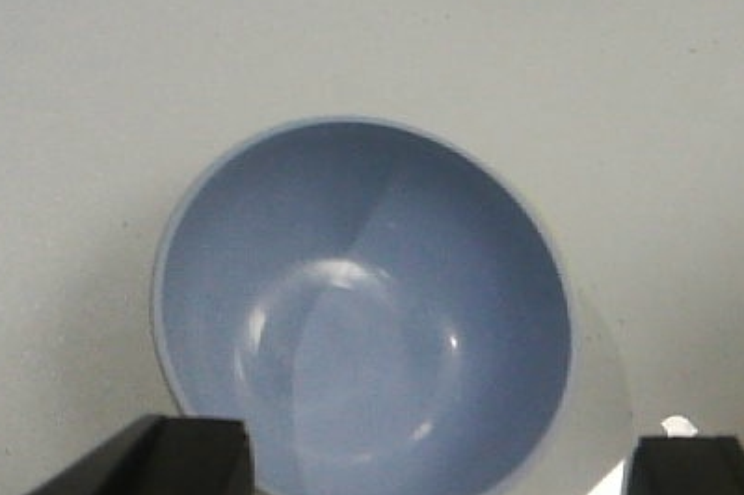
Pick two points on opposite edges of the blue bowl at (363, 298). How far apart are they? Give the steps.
Actual size: about 13.4 cm
Edges: (211, 167), (516, 473)
Apparent size = sqrt((516 - 211)^2 + (473 - 167)^2) = 432 px
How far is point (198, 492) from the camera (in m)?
0.099
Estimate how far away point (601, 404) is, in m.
0.362
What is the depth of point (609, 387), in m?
0.365
